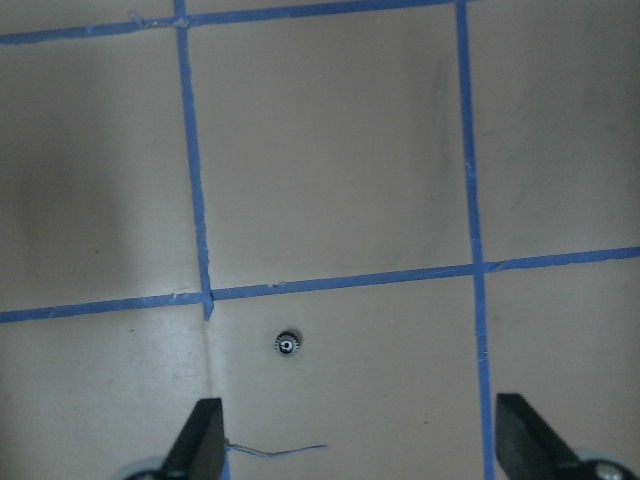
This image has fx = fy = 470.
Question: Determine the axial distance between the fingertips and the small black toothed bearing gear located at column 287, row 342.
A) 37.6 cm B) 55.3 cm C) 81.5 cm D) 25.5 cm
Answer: D

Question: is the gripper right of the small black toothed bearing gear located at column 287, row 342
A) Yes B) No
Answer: A

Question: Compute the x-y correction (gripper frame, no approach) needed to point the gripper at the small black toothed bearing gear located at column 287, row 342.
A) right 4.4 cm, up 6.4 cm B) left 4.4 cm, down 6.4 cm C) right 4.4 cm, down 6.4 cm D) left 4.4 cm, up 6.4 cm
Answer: B

